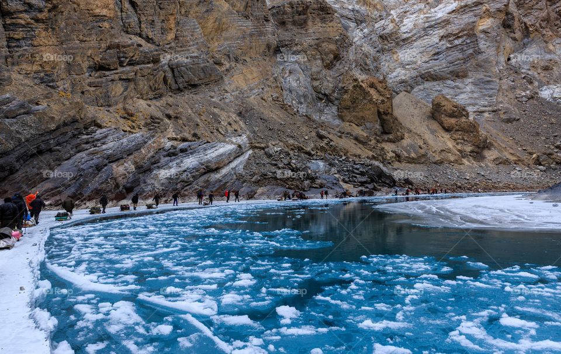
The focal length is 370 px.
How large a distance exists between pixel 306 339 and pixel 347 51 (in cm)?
6362

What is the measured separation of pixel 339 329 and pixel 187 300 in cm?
297

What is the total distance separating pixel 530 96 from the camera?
6525cm

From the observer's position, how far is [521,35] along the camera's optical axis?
6981 centimetres

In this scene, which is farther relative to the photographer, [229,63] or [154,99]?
[229,63]

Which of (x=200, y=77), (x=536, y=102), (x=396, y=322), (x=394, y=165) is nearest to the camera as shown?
(x=396, y=322)

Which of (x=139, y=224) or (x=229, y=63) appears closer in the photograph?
(x=139, y=224)

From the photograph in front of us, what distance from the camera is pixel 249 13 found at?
55.2m

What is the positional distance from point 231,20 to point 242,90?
1161 centimetres

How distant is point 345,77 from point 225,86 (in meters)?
20.9

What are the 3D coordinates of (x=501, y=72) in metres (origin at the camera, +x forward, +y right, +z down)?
(66.25, 39.79, -18.92)

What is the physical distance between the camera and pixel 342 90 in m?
57.7

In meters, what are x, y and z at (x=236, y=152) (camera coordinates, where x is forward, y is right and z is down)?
(38.91, -4.67, -2.63)

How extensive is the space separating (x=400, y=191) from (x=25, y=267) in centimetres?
4396

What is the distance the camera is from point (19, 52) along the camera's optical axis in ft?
105

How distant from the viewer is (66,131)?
2784cm

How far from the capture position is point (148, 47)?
41906mm

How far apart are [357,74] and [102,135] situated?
145 feet

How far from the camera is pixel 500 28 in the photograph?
6588 cm

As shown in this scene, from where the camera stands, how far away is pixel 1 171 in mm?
23859

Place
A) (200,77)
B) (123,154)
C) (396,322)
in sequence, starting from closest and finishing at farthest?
(396,322)
(123,154)
(200,77)

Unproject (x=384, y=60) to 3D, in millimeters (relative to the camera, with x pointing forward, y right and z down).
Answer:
(70750, 19979, -22456)

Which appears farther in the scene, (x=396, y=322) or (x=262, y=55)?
(x=262, y=55)
